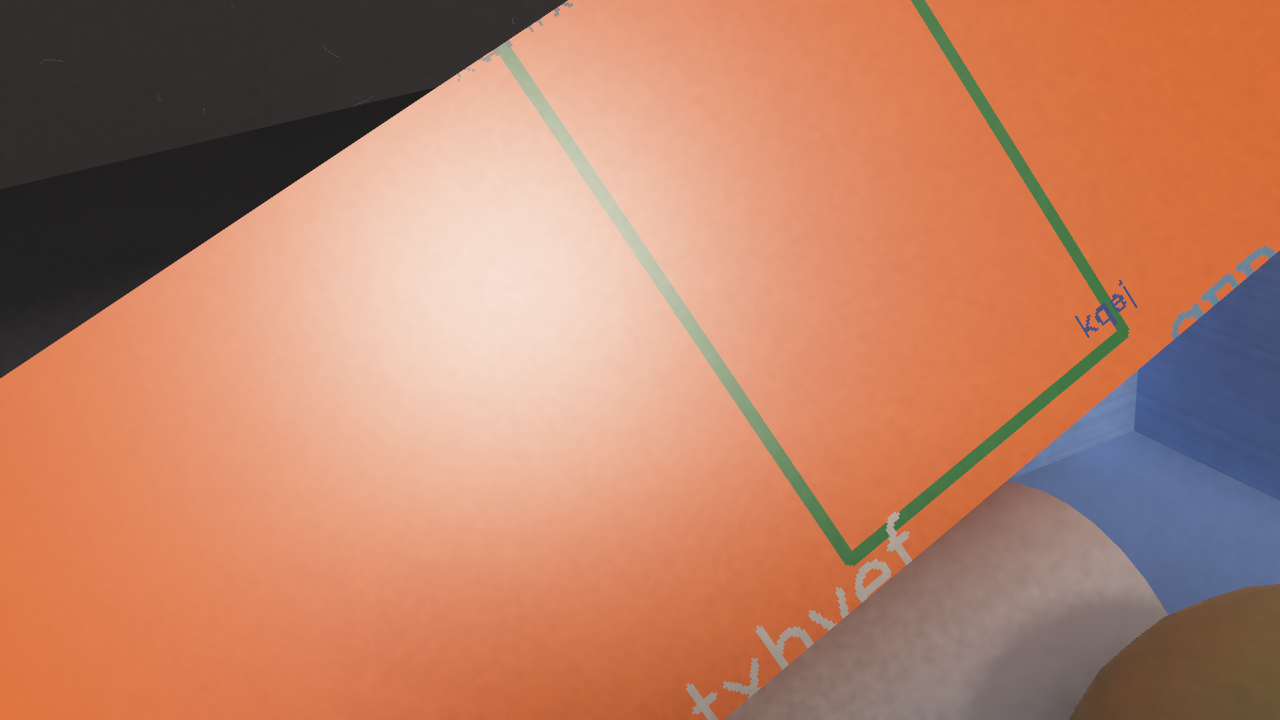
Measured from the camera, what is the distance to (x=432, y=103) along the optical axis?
0.177 m

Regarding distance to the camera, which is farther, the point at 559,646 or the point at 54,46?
the point at 54,46

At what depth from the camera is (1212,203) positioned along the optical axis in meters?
0.208

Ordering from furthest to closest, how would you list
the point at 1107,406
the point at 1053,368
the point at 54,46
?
the point at 54,46
the point at 1107,406
the point at 1053,368

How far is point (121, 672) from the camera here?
0.543ft

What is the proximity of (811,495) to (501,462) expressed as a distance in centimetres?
3.9

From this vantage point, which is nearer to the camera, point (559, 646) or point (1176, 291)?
point (559, 646)

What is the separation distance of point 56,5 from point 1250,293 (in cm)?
52.9

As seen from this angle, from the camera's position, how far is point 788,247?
190mm

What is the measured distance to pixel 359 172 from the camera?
0.174 metres

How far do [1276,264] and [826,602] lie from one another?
201 mm

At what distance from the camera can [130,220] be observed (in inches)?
24.78

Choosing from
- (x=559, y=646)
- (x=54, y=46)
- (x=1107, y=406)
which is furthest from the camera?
(x=54, y=46)

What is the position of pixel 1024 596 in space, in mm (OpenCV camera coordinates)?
(56, 35, 225)

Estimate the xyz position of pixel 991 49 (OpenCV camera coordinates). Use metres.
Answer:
(0.045, -0.040, 0.198)

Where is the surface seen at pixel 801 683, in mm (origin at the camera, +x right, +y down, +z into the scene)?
(23, 45, 215)

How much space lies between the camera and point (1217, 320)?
0.363 meters

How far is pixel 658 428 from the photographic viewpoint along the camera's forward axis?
184 millimetres

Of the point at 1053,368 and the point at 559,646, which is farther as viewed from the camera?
the point at 1053,368

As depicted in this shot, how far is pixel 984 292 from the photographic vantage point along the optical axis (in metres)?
0.198

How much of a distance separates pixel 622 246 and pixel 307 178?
37 millimetres

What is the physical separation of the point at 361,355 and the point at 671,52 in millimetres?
52
